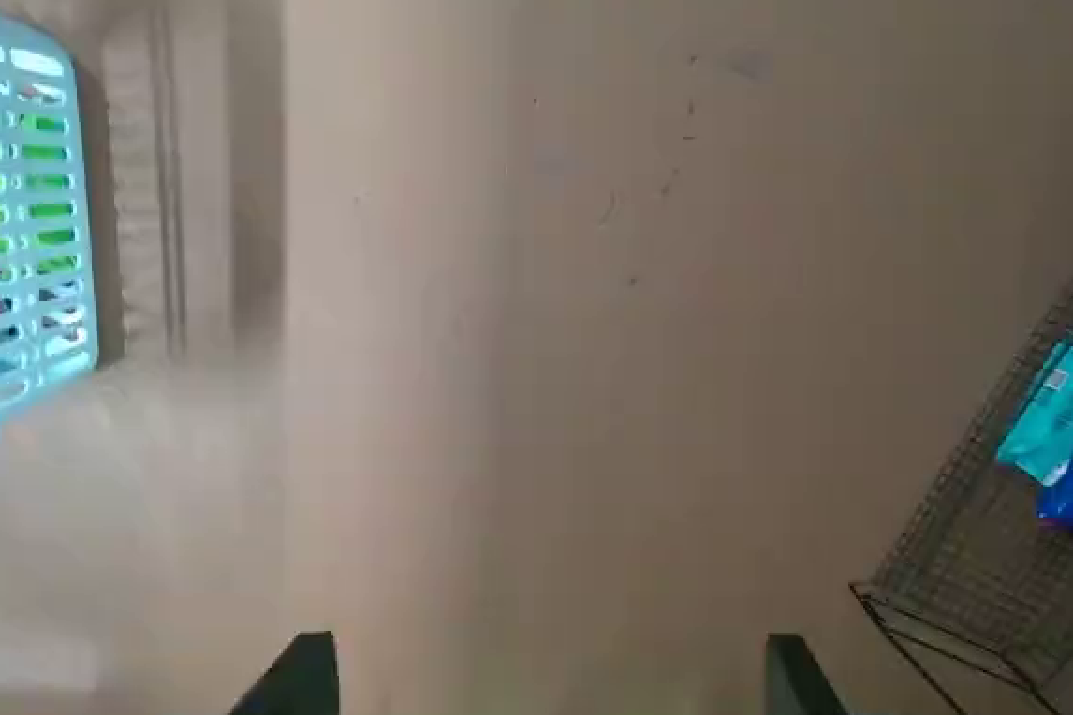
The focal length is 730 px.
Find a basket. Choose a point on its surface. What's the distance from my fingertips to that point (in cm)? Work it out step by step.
Where the fingertips would meet: pixel (556, 640), depth ≈ 15.6 cm
Basket: pixel (42, 216), depth ≈ 49.1 cm
Forward = object depth - fingertip depth = 49.1 - 15.6 = 33.5 cm
Right of the fingertips ≈ -36.9 cm
Down from the fingertips ≈ -17.1 cm
Total distance = √(forward² + right² + down²) = √(33.5² + (-36.9)² + (-17.1)²) = 52.7 cm
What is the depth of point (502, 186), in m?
0.558
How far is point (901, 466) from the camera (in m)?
0.636
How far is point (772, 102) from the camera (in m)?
0.549
